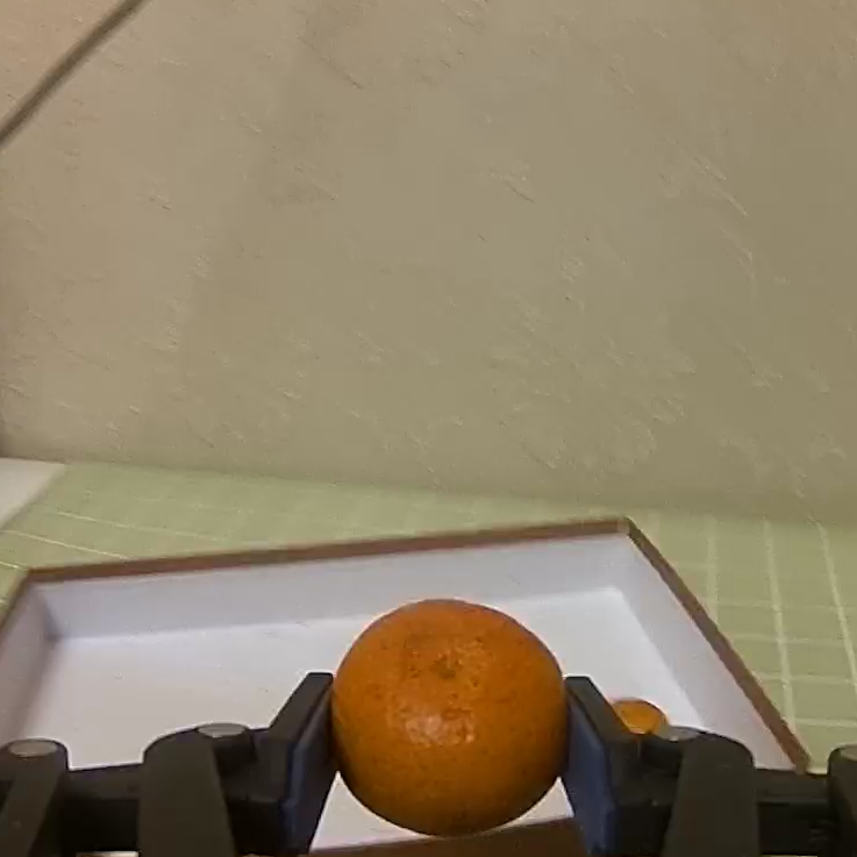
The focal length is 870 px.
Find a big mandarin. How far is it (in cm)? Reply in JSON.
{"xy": [448, 716], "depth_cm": 12.7}
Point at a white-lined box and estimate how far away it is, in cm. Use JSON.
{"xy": [195, 631], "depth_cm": 44.9}
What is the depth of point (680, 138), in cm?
50.2
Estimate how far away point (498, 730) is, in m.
0.128
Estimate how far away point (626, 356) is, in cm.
56.6
